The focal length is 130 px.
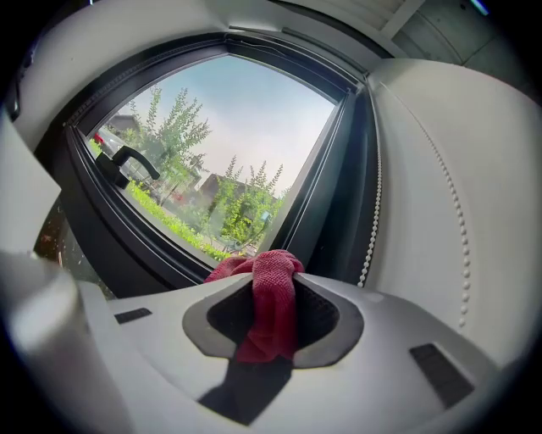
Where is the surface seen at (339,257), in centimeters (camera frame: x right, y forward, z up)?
(6.7, 11.8, -4.5)

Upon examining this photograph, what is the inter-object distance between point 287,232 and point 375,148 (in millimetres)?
201

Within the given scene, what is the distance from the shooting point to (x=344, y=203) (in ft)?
0.491

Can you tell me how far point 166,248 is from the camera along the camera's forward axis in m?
0.115

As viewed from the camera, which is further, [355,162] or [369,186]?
[355,162]

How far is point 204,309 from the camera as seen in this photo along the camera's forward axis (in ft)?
0.162

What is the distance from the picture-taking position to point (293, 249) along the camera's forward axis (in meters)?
0.134

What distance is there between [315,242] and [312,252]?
1.2 cm

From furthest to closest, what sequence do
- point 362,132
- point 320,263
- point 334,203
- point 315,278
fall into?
point 362,132, point 334,203, point 320,263, point 315,278

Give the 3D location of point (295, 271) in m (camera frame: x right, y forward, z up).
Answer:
(0.019, 0.099, -0.049)

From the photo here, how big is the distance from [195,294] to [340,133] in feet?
1.017

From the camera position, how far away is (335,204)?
0.509 ft

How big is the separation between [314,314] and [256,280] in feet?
0.149

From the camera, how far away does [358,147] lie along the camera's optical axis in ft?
0.602

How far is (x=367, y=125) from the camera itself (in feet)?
0.657

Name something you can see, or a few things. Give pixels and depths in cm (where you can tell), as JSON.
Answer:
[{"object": "cloth", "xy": [271, 309], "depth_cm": 7.6}, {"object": "bead chain", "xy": [377, 209]}]

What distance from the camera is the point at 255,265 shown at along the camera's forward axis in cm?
9.3

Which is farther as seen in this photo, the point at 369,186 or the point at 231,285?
the point at 369,186
